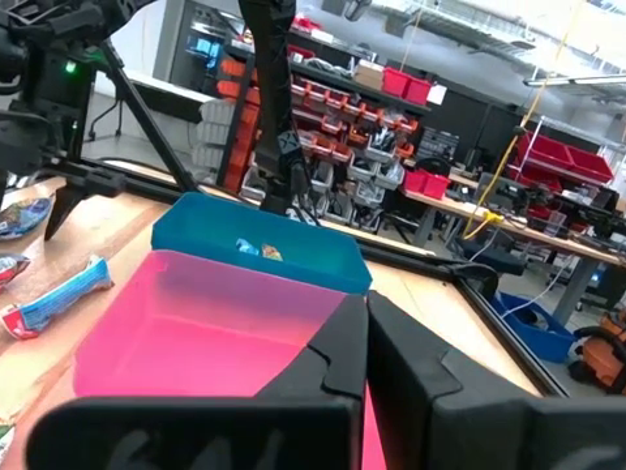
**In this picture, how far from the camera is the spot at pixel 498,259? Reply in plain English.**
Somewhere near 2.75 m.

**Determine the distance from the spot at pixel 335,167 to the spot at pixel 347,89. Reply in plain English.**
Approximately 0.39 m.

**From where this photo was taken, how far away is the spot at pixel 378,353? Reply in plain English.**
The spot at pixel 378,353 sits about 0.08 m away.

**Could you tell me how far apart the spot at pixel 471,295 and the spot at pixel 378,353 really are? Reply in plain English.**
It's about 0.68 m.

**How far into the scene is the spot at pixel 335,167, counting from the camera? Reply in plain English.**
Estimated at 2.21 m.

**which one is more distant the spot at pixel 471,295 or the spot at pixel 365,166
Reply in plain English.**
The spot at pixel 365,166, by depth.

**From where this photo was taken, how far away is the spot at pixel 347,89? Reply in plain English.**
The depth is 2.09 m.

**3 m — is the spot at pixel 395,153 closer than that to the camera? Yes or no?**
Yes

